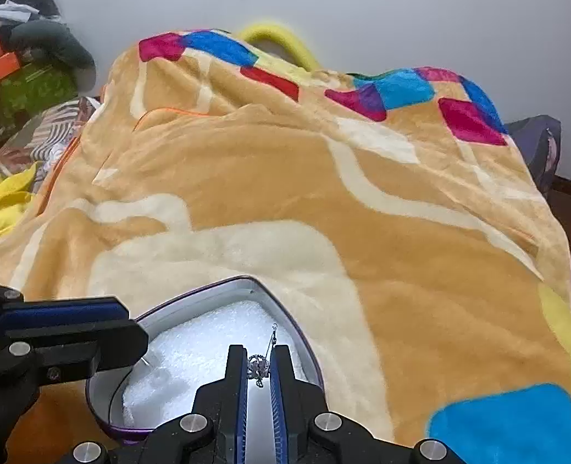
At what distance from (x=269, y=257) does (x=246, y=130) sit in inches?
5.03

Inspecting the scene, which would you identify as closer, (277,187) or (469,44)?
(277,187)

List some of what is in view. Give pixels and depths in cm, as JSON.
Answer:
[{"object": "heart-shaped tin", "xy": [207, 290], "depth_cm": 16.4}, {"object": "small silver earring", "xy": [259, 366], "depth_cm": 13.3}, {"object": "whole bed", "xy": [372, 195], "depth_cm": 23.9}]

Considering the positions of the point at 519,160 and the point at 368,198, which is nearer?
the point at 368,198

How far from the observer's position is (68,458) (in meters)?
0.050

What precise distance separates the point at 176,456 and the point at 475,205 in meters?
0.420

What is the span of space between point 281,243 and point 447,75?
56.9 centimetres

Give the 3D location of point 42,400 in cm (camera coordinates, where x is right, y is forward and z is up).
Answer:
(-12.7, 12.9, -8.6)

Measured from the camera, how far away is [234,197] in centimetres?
23.8

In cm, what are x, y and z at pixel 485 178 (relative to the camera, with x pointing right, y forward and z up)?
(28.8, 42.5, 8.4)

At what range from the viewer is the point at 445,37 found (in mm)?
1048

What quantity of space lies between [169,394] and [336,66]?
137.1 centimetres

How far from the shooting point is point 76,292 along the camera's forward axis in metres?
0.189

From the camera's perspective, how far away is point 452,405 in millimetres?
135

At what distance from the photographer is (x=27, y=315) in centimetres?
9.2

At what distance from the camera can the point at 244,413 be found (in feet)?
0.265

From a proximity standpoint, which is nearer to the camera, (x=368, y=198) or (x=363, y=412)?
(x=363, y=412)

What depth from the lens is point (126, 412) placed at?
0.392ft
